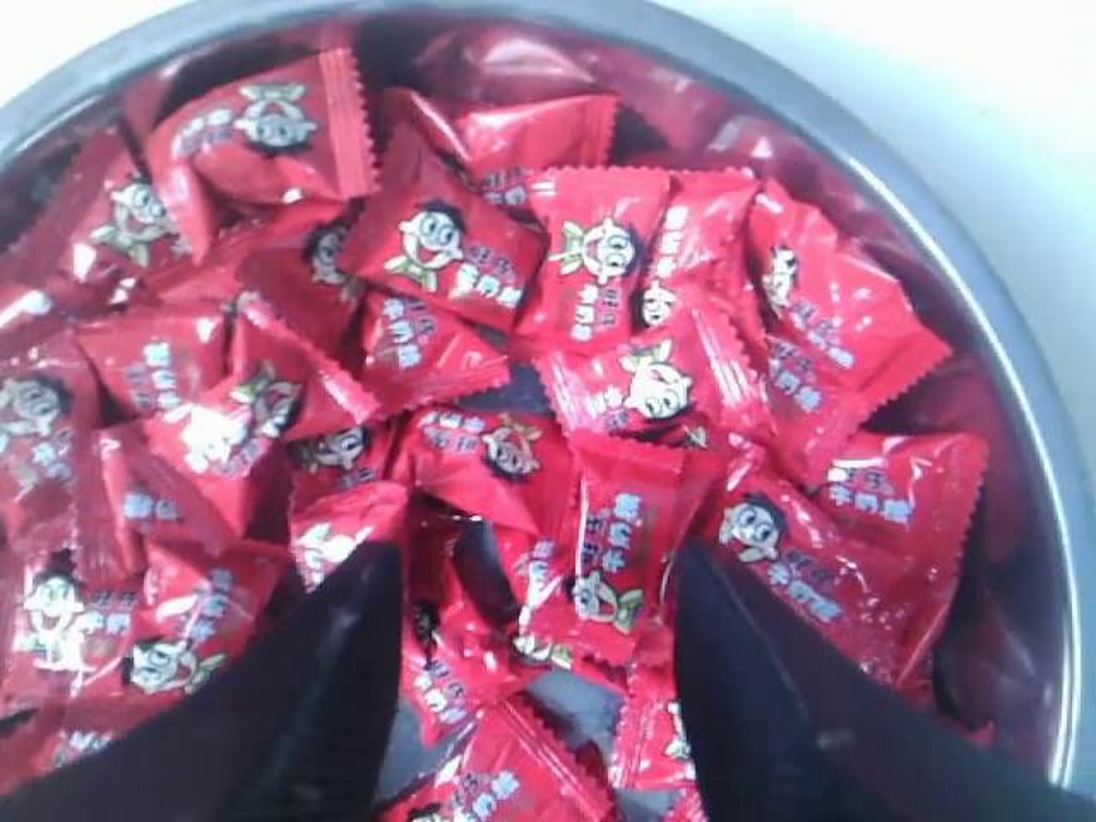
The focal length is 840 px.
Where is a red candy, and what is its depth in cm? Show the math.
Position in the image: (276, 137)
Edge pixels: (160, 193), (364, 112)
Apparent size = √((364 - 160)² + (193 - 112)²) = 219 px
Real size ≈ 4.0 cm
Depth = focal length × real size / apparent size = 840 × 4.0 / 219 = 15.3 cm
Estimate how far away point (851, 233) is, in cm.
15.3
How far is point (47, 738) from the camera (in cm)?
16.4
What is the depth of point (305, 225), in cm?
14.9
